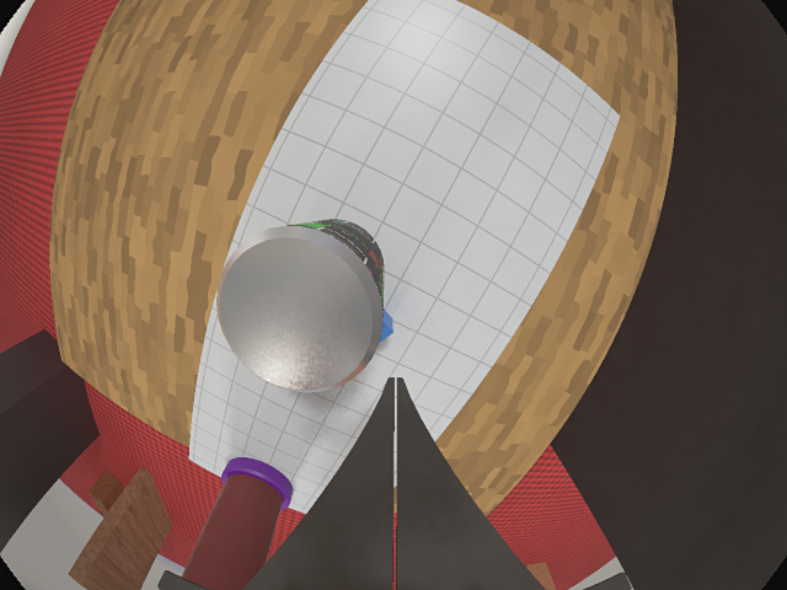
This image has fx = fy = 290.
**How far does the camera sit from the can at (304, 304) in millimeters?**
110

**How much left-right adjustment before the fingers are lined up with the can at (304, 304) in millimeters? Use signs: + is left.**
35

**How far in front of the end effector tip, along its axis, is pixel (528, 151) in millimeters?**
104

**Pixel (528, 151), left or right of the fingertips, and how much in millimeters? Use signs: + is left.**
-104

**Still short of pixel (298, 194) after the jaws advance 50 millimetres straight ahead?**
yes

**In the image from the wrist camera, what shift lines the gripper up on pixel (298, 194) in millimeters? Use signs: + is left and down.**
[72, -89]

